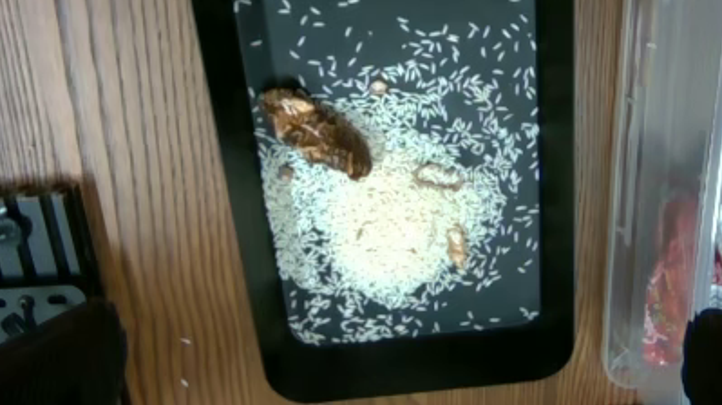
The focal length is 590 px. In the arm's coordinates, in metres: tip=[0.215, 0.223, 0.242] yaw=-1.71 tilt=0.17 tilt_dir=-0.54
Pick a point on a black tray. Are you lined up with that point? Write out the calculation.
Black tray: pixel (511, 351)
Spot straight below the gripper: (378, 55)
Error right in the picture ≈ 0.088 m
Error up in the picture ≈ -0.201 m
Picture right, in the arm's axes = (cos(yaw), sin(yaw)) = (cos(-1.71), sin(-1.71)) = (-0.139, -0.990)
Picture up, in the arm's axes = (-sin(yaw), cos(yaw)) = (0.990, -0.139)
Move = error right * picture right + error up * picture up = 0.088 * (-0.139, -0.990) + (-0.201) * (0.990, -0.139) = (-0.211, -0.059) m
Target = tip + move = (0.215, 0.223) + (-0.211, -0.059) = (0.004, 0.164) m
Distance to move = sqrt((-0.211)^2 + (-0.059)^2) = 0.219 m
Lined up (within 0.02 m)? 0.219 >= 0.02, so no
